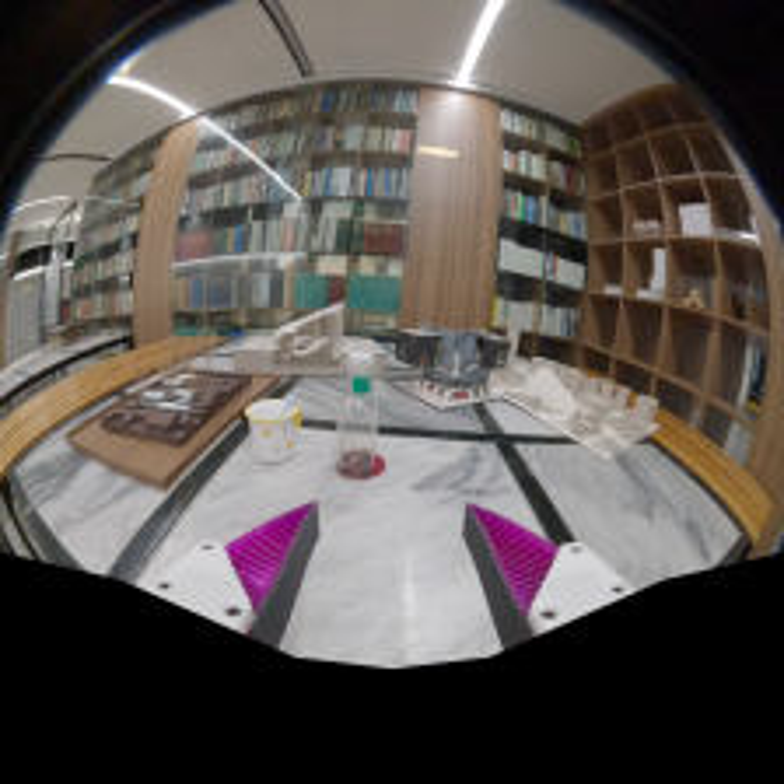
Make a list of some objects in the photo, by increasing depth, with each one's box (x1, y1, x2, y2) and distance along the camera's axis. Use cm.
clear plastic bottle: [336, 354, 378, 480]; 46.5 cm
white paper cup: [245, 399, 301, 462]; 50.0 cm
brown architectural model: [102, 374, 252, 444]; 56.2 cm
white architectural model: [494, 357, 658, 458]; 75.7 cm
white architectural model: [396, 378, 504, 410]; 95.6 cm
white architectural model: [234, 301, 385, 378]; 106.4 cm
wooden bookshelf: [494, 102, 620, 364]; 200.2 cm
wooden bookshelf: [172, 80, 420, 332]; 213.0 cm

